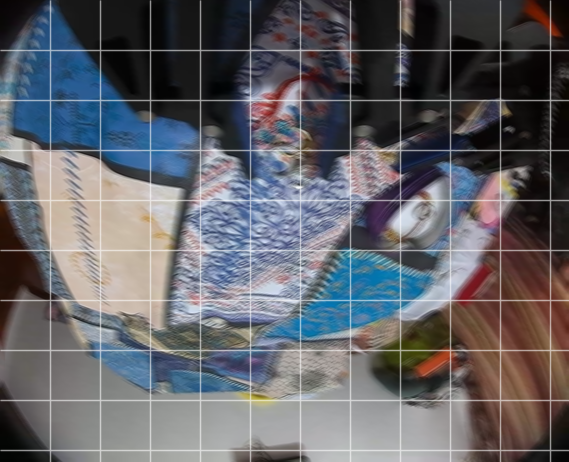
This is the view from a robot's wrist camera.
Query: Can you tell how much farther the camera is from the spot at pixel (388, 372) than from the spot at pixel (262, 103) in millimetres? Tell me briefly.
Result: 1187 millimeters more distance.
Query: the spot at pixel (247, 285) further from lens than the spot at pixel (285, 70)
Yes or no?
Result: yes
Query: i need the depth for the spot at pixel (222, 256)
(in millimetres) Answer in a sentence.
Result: Its depth is about 154 millimeters.
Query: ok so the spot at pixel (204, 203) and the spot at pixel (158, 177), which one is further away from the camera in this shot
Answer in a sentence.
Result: The spot at pixel (204, 203), it's more distant.
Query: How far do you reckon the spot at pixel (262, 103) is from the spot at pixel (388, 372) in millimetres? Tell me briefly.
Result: approx 1829 millimeters
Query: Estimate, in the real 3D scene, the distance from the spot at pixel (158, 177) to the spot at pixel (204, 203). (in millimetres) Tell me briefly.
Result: Estimated: 34 millimeters.
